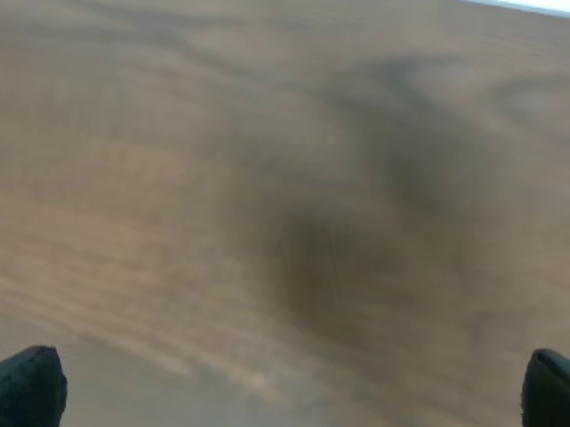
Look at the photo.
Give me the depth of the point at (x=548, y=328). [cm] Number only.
29.7
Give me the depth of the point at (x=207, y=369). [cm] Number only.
29.7
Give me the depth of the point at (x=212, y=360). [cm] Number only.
29.8
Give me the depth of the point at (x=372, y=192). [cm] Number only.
34.0
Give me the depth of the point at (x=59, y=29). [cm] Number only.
41.9
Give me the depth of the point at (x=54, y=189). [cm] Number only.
35.3
